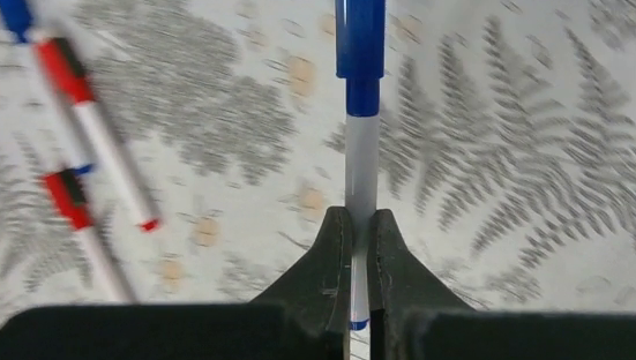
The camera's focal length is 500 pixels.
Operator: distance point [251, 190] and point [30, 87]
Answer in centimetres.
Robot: 13.7 centimetres
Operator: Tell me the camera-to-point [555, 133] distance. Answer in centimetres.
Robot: 19.2 centimetres
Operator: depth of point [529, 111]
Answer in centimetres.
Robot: 19.4 centimetres
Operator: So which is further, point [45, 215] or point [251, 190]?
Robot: Point [45, 215]
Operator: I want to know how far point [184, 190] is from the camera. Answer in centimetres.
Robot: 26.2 centimetres
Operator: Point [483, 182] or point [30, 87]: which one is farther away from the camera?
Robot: Point [30, 87]
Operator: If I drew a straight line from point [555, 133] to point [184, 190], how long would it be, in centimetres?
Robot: 17.9 centimetres
